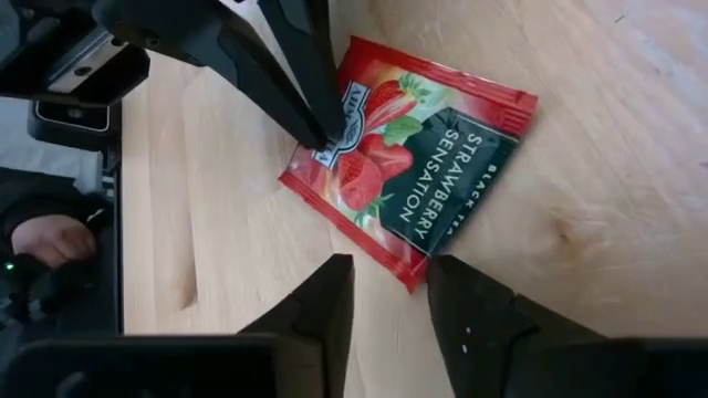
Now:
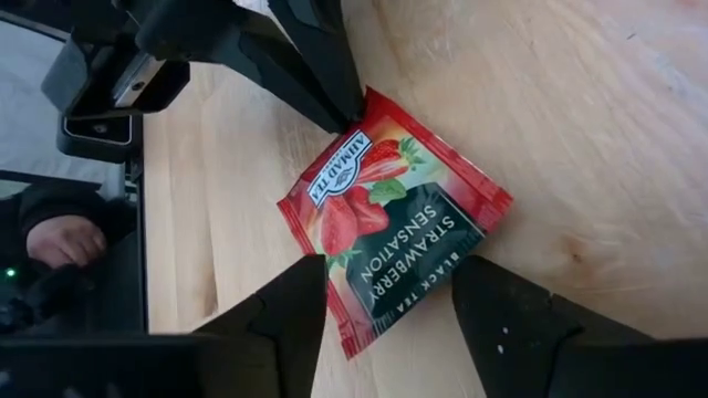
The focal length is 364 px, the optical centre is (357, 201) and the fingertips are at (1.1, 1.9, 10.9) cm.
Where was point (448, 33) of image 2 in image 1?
[439, 16]
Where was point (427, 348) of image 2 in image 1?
[411, 331]
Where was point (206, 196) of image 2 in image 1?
[187, 183]
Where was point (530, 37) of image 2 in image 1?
[520, 19]
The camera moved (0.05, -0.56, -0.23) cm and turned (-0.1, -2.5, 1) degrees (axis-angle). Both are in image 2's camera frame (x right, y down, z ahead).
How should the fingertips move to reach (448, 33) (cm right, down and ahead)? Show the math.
In image 1: (439, 16)
Lens distortion: small
Without the rotation = (439, 16) rotated by (0.1, 2.5, -1) degrees = (453, 12)
Parallax in y = 12 - 33 = -21 px
Pixels from centre = 12 - 201 = -189 px
Depth = (focal length * move down - pixels from centre * move ahead) / parallax = (364 * (-0.56) - (-189) * (-0.23)) / (-21) = (-203.84 - 43.47) / (-21) = -247.31 / (-21) = 11.8 cm
Right of the camera = (x - centre x) * depth / focal length = (448 - 357) * 11.8 / 364 = 2.9 cm
Down from the camera = (y - centre y) * depth / focal length = (33 - 201) * 11.8 / 364 = -5.4 cm
Offset = (right, down, depth) - fingertips = (2.9, -5.4, 11.8) - (1.1, 1.9, 10.9) = (1.8, -7.3, 0.9) cm
Between the fingers? no
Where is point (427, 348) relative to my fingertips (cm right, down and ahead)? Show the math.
In image 1: (411, 331)
Lens distortion: small
Without the rotation = (411, 331) rotated by (0.1, 2.5, -1) degrees = (430, 330)
Parallax in y = 330 - 348 = -18 px
Pixels from centre = 330 - 201 = 129 px
Depth = (focal length * move down - pixels from centre * move ahead) / parallax = (364 * (-0.56) - 129 * (-0.23)) / (-18) = (-203.84 - (-29.67)) / (-18) = -174.17 / (-18) = 9.7 cm
Right of the camera = (x - centre x) * depth / focal length = (427 - 357) * 9.7 / 364 = 1.9 cm
Down from the camera = (y - centre y) * depth / focal length = (348 - 201) * 9.7 / 364 = 3.9 cm
Offset = (right, down, depth) - fingertips = (1.9, 3.9, 9.7) - (1.1, 1.9, 10.9) = (0.8, 2.0, -1.2) cm
Between the fingers? maybe
